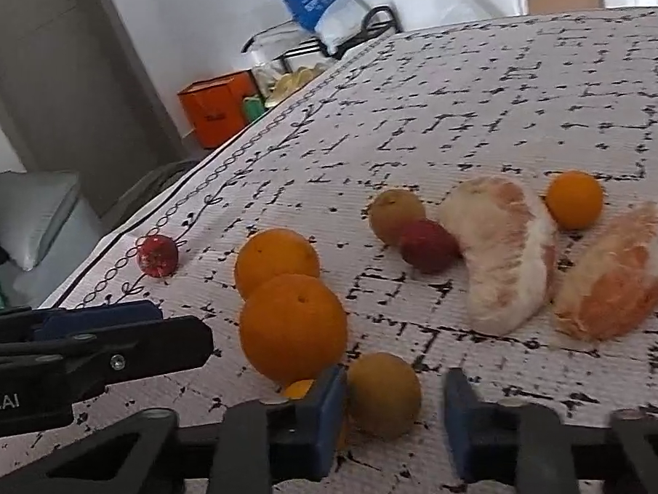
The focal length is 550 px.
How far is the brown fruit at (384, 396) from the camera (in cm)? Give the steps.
Actual size ≈ 2.9 cm
Endpoints: (384, 352), (384, 441)
Size in the image = 441 - 352 = 89 px
Depth = focal length · actual size / size in the image = 550 · 2.9 / 89 = 17.9 cm
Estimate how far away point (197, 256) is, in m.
0.31
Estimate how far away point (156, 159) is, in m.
2.71
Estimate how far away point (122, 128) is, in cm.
250.0
